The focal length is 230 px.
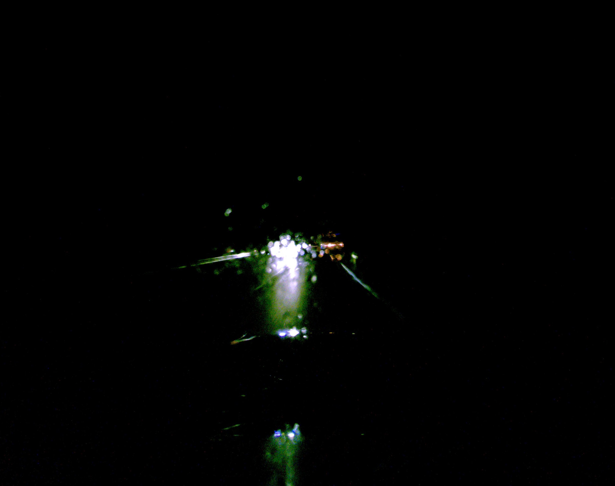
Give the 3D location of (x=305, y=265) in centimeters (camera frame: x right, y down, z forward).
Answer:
(-41, 164, 1602)

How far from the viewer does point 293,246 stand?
26.3 m

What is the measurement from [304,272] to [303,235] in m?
59.5

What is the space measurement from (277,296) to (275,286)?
158 centimetres

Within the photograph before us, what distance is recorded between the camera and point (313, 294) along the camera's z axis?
6988 millimetres

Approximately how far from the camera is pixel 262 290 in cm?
757

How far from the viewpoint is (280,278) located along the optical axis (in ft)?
32.7

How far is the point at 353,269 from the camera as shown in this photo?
1197 centimetres

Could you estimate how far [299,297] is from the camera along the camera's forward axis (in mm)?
6688

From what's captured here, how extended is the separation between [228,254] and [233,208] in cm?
335

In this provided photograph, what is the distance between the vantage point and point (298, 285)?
27.9 ft

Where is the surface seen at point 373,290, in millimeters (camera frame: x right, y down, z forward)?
(1943, 1524, 7271)

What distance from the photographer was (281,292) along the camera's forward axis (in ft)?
23.6

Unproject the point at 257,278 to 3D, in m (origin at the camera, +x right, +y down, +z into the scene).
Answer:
(-2.44, 1.62, 10.34)

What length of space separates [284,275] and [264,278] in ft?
3.74

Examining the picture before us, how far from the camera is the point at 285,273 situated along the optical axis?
12.0 metres
